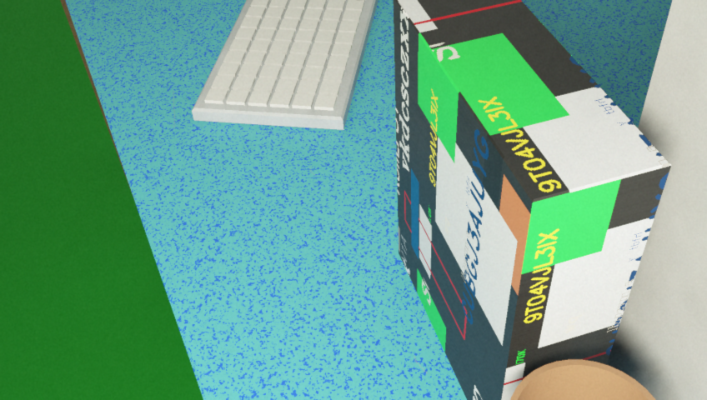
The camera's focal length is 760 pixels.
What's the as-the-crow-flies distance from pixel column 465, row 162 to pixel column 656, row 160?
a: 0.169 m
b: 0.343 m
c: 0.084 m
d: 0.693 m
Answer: c: 0.084 m
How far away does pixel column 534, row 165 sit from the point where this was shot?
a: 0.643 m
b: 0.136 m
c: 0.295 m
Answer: c: 0.295 m
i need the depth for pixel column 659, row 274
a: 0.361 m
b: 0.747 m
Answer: a: 0.361 m
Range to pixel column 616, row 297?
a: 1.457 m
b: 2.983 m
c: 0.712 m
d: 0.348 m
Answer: d: 0.348 m
